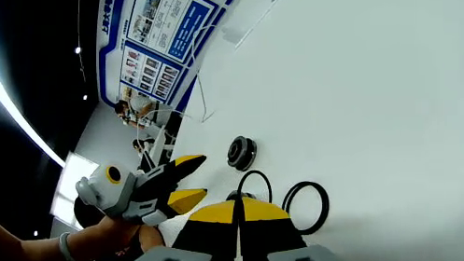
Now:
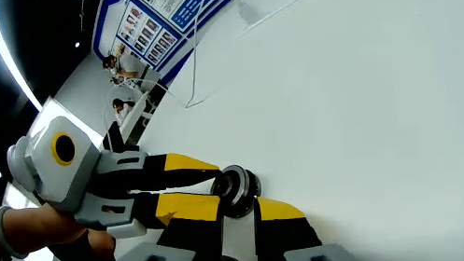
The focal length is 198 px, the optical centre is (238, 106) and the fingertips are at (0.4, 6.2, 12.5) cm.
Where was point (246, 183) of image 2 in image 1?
[245, 145]
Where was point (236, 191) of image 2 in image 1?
[242, 149]
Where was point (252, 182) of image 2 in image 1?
[250, 144]
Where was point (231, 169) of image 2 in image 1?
[237, 139]
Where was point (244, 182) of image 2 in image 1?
[244, 144]
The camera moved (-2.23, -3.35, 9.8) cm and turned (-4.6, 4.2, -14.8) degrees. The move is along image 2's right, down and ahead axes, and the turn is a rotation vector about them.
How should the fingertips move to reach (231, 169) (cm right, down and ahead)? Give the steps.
Same point in image 1: (237, 139)
Lens distortion: small
With the camera's turn undone = (237, 139) rotated by (4.6, -4.2, 14.8) degrees = (216, 120)
Parallax in y = 120 - 169 = -49 px
Pixels from centre = 120 - 106 = 14 px
Depth = (focal length × move down - pixels from centre × move ahead) / parallax = (198 × (-3.35) - 14 × 9.8) / (-49) = (-663.3 - 137.2) / (-49) = -800.5 / (-49) = 16.3 cm
Right of the camera ≈ -0.7 cm
Down from the camera ≈ 5.4 cm
From the fingertips = (right, down, depth) - fingertips = (-0.7, 5.4, 16.3) - (0.4, 6.2, 12.5) = (-1.1, -0.8, 3.8) cm
Between the fingers? no
